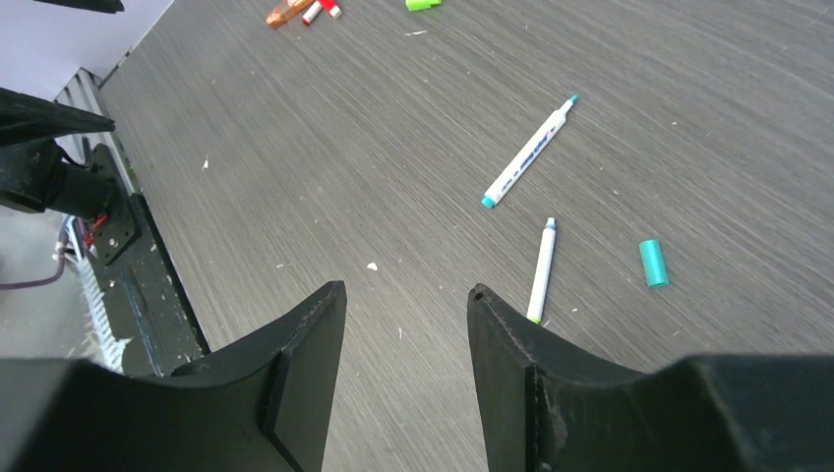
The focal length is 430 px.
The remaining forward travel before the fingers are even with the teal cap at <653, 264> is 8.4 centimeters.
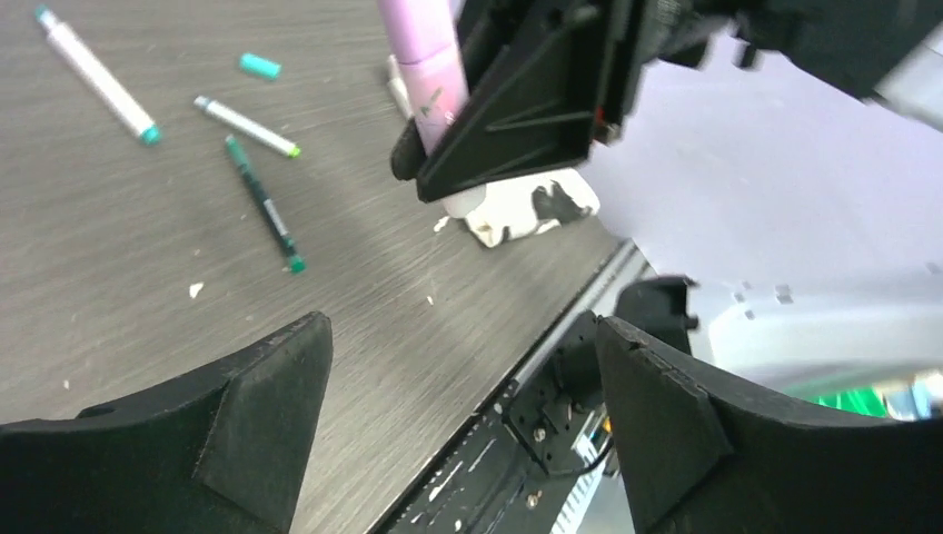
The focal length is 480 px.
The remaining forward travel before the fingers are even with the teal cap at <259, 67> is 31.6 centimeters.
